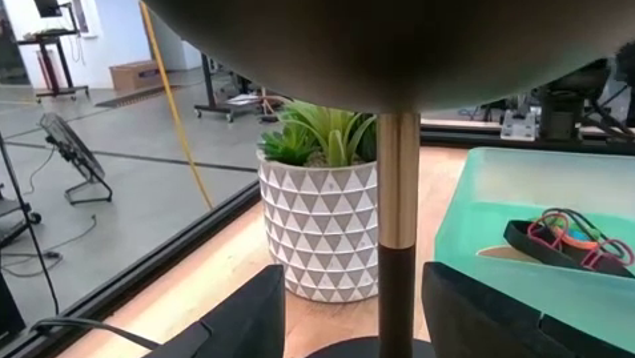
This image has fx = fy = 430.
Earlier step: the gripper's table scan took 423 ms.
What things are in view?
Potted plant, metal pole, green bin, colorful bands, floor fan, gripper fingers

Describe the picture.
A gripper reaches around a metal and black pole on a wooden table, with a potted plant behind it and a green bin of bands to the right.

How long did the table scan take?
423 ms

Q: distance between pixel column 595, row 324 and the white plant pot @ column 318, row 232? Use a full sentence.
distance from pixel column 595, row 324 to the white plant pot @ column 318, row 232 is roughly 0.208 m

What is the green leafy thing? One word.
Plant

